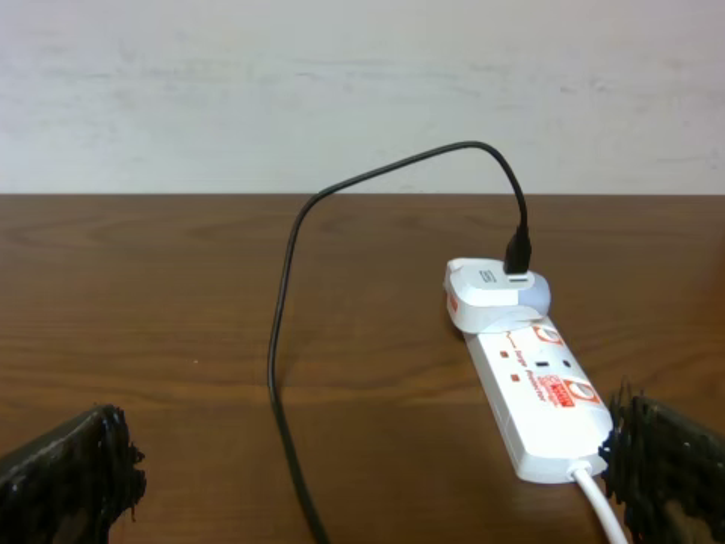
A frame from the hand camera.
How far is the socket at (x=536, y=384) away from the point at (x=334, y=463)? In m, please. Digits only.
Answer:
0.134
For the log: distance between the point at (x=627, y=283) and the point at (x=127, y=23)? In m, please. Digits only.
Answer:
0.567
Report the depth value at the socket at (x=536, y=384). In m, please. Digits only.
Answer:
0.307
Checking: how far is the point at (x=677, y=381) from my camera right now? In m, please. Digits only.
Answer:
0.349
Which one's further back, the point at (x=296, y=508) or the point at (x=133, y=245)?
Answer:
point at (x=133, y=245)
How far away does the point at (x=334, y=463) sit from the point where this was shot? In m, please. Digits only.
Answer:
0.282
